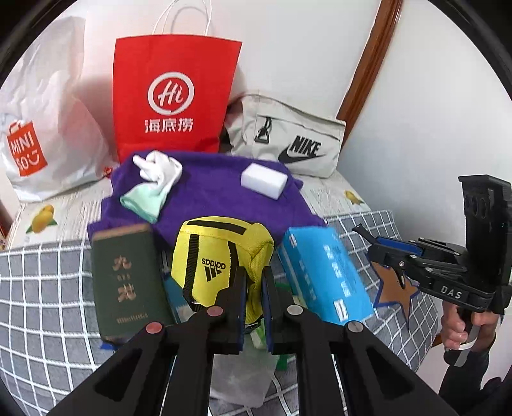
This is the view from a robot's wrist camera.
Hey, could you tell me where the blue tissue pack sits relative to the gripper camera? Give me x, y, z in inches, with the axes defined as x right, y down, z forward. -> (3.5, 2.6, 9.1)
